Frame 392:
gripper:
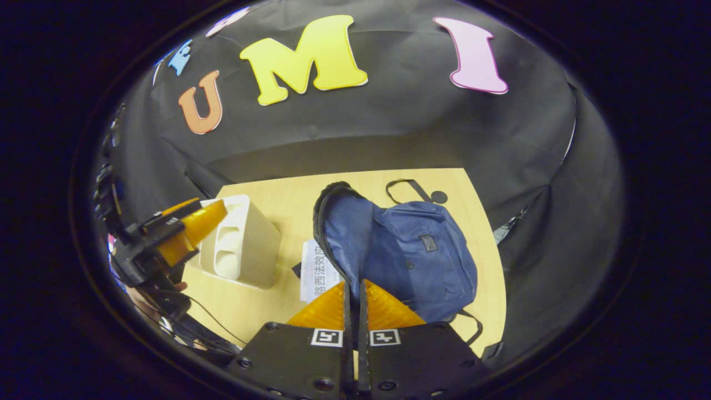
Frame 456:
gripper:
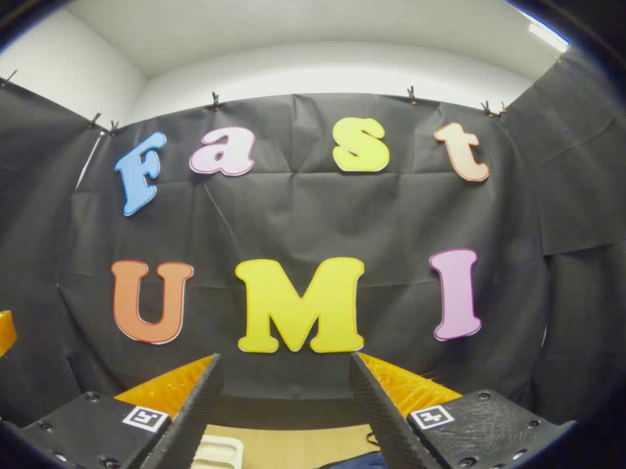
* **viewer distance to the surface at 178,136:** 0.890 m
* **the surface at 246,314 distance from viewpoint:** 0.704 m
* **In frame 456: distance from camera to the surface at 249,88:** 1.030 m
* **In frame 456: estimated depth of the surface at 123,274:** 0.727 m
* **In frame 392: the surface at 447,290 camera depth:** 0.315 m
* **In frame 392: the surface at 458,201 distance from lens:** 0.515 m
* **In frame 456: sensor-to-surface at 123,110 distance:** 1.116 m
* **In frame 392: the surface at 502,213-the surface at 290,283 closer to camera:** the surface at 290,283
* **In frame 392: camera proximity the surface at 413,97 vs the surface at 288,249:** the surface at 413,97
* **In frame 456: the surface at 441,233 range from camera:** 0.764 m
